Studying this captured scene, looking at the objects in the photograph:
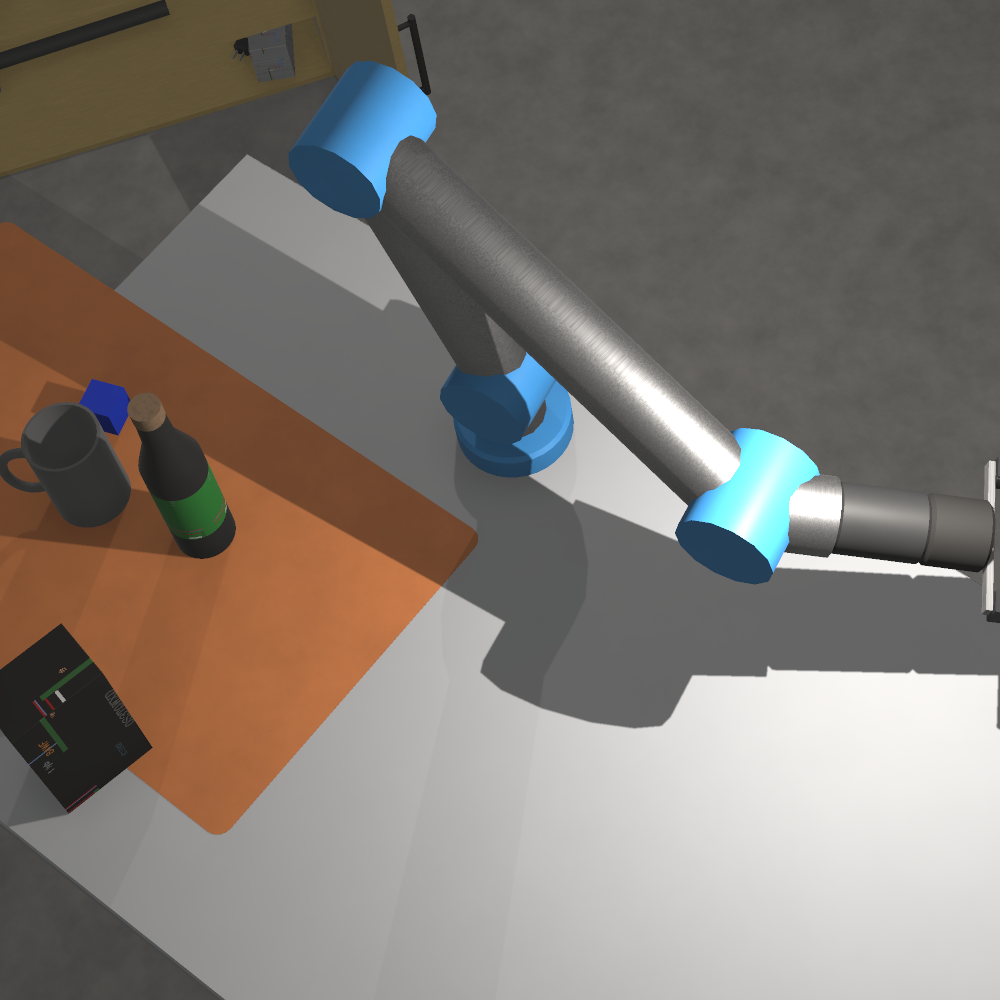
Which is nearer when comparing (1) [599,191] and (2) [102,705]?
(2) [102,705]

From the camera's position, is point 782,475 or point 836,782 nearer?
point 782,475

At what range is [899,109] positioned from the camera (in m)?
3.209

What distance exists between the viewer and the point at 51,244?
10.714ft

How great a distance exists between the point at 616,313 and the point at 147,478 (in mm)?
1310

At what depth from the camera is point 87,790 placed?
6.218ft

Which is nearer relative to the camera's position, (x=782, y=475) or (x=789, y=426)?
(x=782, y=475)

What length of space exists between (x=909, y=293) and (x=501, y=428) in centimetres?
126.8

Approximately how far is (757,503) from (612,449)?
36.7 centimetres

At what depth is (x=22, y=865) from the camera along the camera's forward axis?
2.763 meters

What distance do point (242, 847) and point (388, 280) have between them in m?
0.619

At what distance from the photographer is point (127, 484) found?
2.052 m

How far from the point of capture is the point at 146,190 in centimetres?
329.7

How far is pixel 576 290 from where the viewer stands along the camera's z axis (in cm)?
171.4

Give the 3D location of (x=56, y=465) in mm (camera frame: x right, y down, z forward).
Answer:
(-436, -34, 2053)

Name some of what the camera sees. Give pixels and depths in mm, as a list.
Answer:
- cube [107, 405]: 2072 mm
- bottle [181, 482]: 1895 mm

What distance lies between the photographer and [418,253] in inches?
70.54

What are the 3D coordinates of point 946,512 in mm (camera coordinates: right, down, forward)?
(364, 10, 1702)
